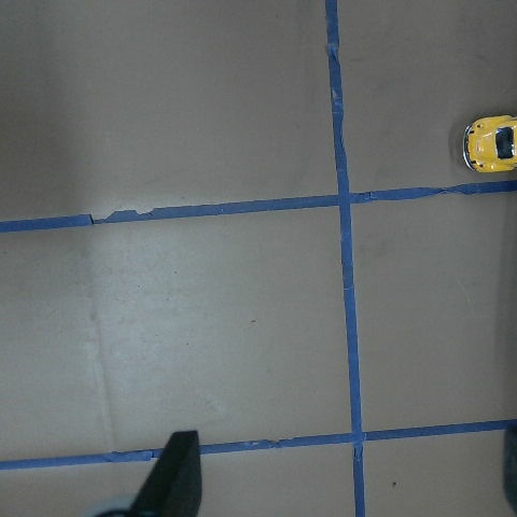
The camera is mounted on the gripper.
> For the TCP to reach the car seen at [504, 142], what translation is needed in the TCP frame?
right 5.9in / up 4.9in / forward 11.0in
